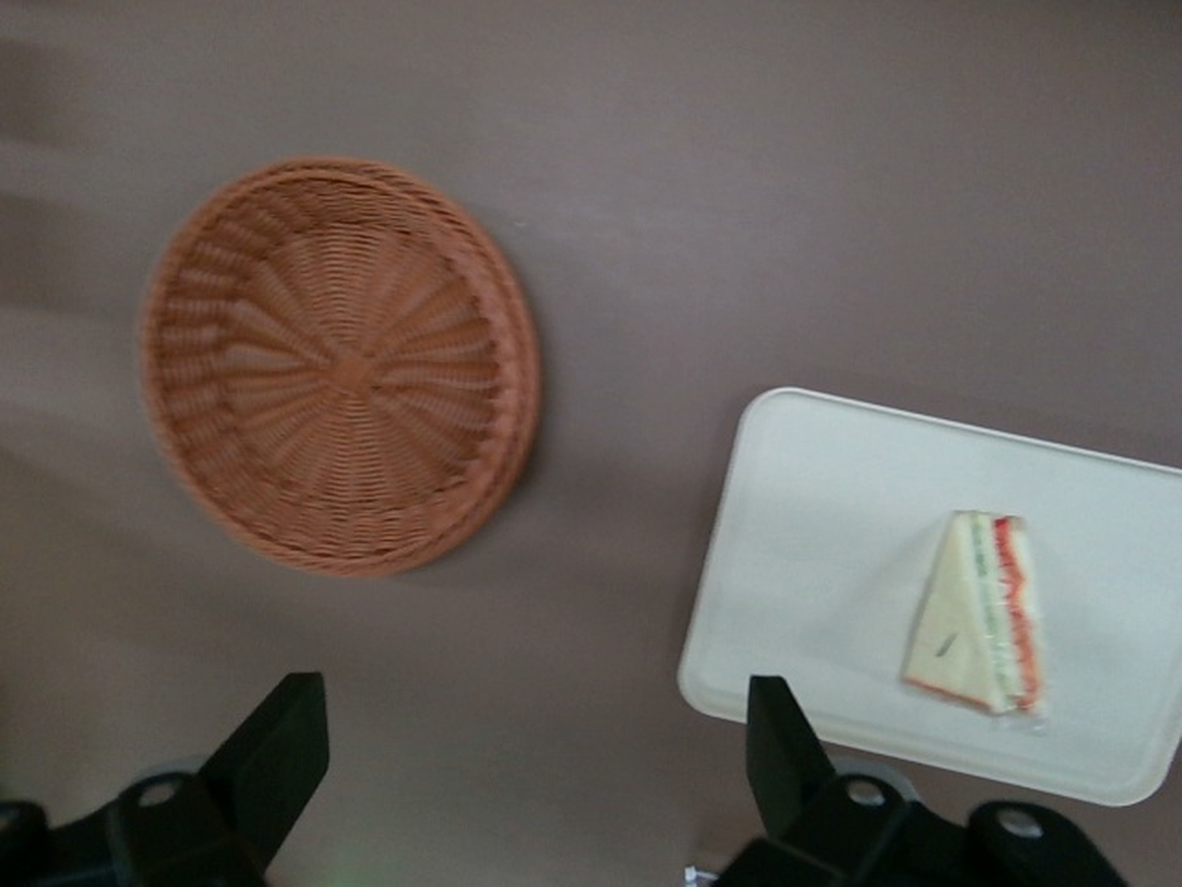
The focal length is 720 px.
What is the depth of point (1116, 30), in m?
0.47
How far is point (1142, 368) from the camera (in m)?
0.51
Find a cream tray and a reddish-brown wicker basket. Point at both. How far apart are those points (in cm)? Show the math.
Cream tray: at (813, 536), depth: about 54.3 cm
Reddish-brown wicker basket: at (338, 361), depth: about 54.0 cm
Difference in the image plane: about 38.3 cm
Depth difference = 54.3 - 54.0 = 0.3 cm
Total distance = sqrt(difference in the image plane^2 + depth difference^2) = sqrt(38.3^2 + 0.3^2) = 38.3 cm
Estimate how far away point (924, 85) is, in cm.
48.6
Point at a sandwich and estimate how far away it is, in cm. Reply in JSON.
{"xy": [981, 612], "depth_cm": 54.1}
